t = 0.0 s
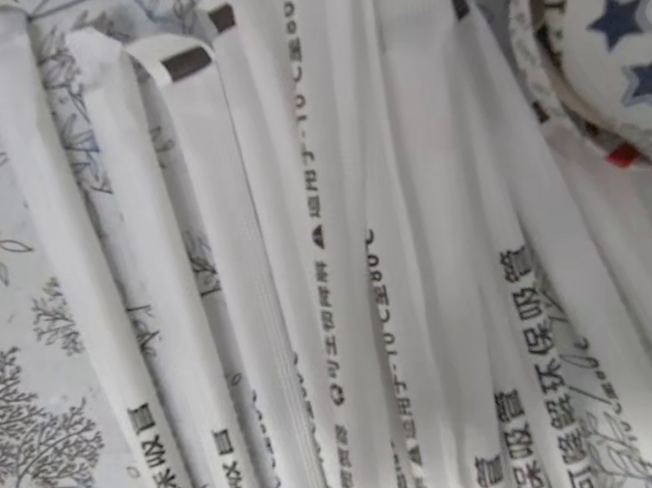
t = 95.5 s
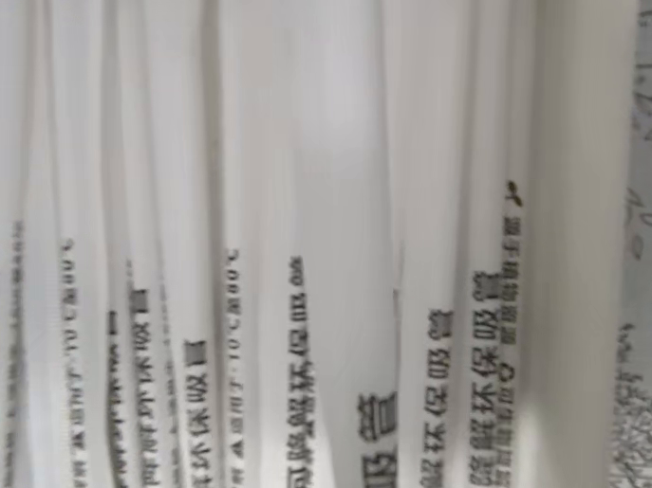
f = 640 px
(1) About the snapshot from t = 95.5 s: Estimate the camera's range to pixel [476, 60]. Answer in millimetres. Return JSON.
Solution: {"answer_mm": 132}
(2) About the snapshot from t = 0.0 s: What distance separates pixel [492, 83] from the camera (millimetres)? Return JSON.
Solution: {"answer_mm": 119}
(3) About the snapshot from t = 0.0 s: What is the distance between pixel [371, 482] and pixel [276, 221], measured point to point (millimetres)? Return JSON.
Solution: {"answer_mm": 53}
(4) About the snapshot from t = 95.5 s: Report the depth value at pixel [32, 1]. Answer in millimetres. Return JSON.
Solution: {"answer_mm": 156}
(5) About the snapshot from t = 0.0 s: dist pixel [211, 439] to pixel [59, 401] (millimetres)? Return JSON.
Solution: {"answer_mm": 38}
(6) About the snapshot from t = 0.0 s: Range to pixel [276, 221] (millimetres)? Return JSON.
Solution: {"answer_mm": 135}
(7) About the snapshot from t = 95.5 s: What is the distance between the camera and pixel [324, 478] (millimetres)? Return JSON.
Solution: {"answer_mm": 147}
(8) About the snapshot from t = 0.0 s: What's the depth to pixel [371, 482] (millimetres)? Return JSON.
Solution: {"answer_mm": 126}
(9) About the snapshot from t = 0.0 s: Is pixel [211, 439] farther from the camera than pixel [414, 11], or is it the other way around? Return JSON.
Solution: {"answer": "pixel [211, 439]"}
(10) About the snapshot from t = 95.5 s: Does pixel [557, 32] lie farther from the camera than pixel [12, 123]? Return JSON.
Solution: {"answer": false}
